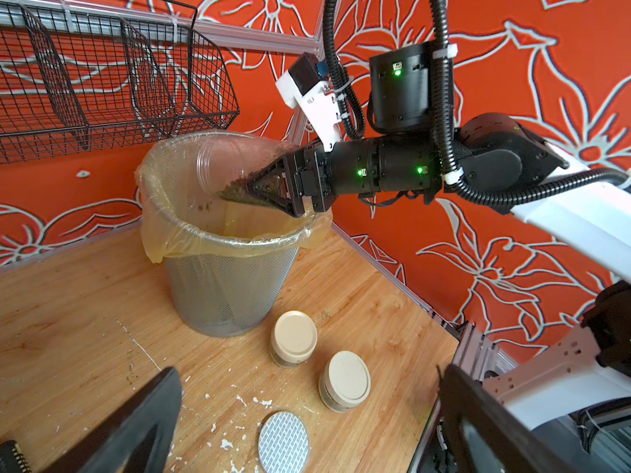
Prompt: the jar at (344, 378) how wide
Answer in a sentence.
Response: In reality, the jar at (344, 378) is 3.7 inches wide.

